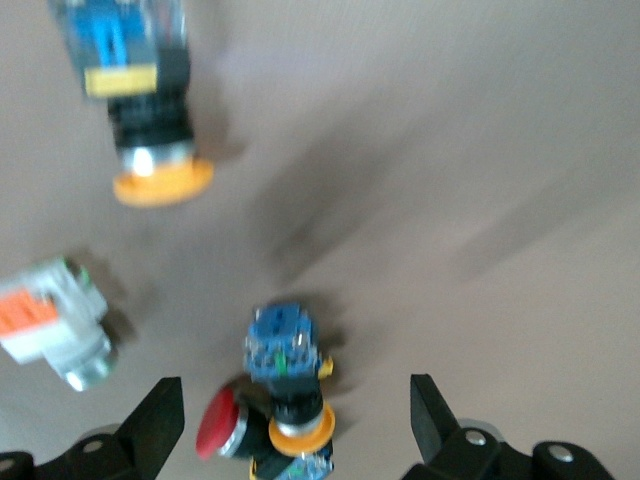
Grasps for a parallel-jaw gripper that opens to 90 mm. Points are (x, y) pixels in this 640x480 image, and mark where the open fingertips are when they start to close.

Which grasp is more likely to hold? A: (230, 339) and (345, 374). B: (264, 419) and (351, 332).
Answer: A

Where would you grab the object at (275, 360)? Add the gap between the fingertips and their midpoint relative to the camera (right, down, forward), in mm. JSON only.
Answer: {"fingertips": [[213, 342], [362, 376]], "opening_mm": 86, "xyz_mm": [-18, 67, 217]}

